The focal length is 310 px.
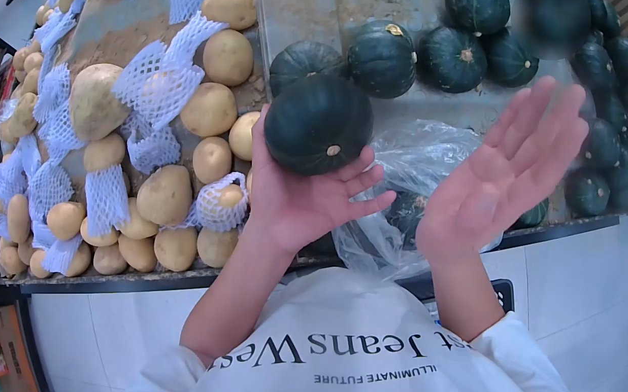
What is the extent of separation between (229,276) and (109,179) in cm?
24.4

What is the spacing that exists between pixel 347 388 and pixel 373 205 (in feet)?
0.565

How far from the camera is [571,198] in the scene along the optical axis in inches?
17.92

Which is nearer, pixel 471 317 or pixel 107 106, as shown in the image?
pixel 471 317

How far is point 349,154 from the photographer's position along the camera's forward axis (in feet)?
0.832

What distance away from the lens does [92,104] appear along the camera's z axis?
0.311 meters

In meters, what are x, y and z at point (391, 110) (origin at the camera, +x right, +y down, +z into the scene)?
(0.108, -0.122, 0.421)

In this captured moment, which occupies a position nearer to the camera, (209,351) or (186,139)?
(209,351)

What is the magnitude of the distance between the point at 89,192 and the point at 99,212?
1.45 inches

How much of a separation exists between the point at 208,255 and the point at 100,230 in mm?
165

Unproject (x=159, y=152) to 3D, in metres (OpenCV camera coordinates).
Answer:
(-0.222, -0.066, 0.408)

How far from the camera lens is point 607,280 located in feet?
4.302

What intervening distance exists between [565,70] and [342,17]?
421 mm

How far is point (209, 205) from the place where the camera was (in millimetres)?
366

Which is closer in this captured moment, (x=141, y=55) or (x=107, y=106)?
(x=141, y=55)

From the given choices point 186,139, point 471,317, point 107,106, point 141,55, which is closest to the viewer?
point 471,317

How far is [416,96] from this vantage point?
1.366 feet

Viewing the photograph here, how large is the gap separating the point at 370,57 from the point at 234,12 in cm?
18.0

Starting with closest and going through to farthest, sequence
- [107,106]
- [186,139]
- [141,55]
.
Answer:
[141,55], [107,106], [186,139]

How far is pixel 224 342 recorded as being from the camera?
298mm

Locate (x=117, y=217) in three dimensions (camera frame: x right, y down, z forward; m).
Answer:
(-0.270, 0.023, 0.368)

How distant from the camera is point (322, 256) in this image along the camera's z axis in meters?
0.427

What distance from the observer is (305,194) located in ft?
0.956
